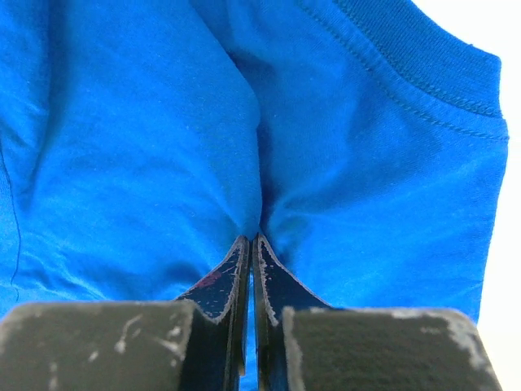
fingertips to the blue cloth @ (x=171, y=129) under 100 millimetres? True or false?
true
